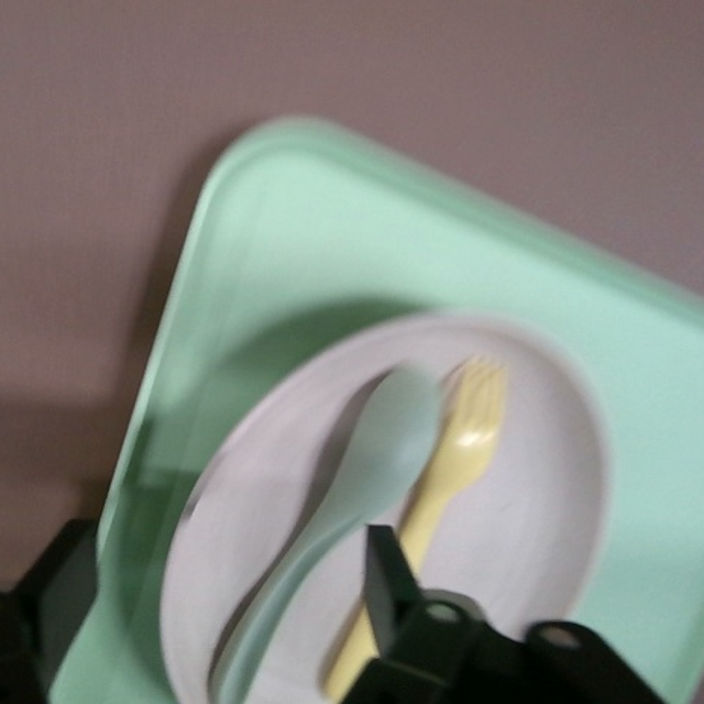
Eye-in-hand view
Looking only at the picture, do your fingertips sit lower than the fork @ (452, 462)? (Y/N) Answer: Y
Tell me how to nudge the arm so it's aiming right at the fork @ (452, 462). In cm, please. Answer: right: 8.3 / up: 1.1
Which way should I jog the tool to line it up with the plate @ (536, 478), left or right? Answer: right
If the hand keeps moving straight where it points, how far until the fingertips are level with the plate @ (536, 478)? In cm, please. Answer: 9.4
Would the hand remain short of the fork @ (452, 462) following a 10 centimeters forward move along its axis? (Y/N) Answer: N
